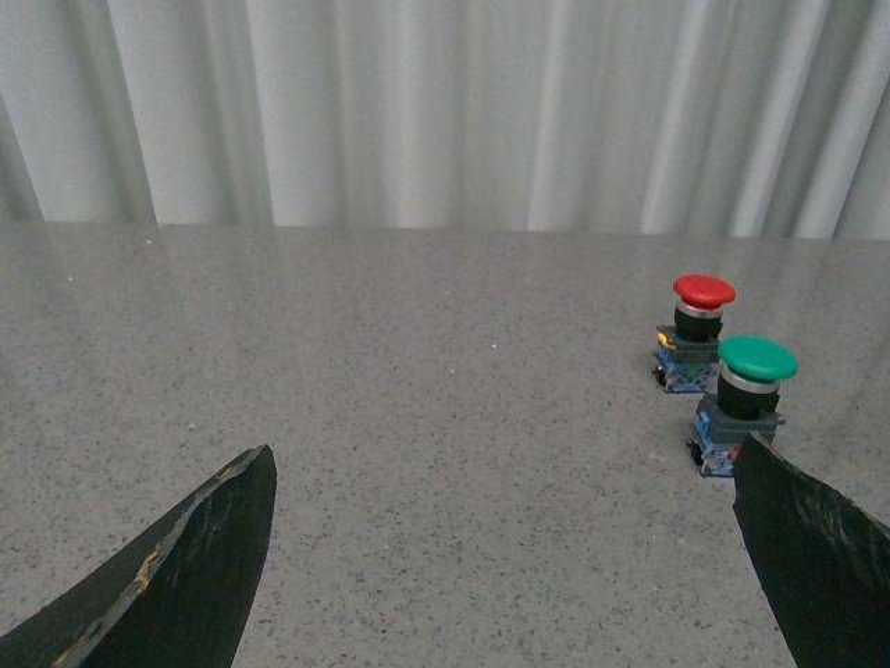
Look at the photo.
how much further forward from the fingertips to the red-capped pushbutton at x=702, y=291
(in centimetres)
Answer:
24.3 cm
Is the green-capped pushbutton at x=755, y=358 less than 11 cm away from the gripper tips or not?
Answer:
no
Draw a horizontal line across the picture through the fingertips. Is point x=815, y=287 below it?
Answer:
no
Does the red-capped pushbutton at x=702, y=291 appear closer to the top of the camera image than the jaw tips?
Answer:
yes
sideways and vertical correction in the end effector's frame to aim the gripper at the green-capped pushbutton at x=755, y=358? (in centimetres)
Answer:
14.9 cm to the right, 7.8 cm down
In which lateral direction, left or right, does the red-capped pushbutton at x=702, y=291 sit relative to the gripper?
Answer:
right
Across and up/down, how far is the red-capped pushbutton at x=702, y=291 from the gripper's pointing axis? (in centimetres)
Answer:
15.6 cm to the right, 7.9 cm down
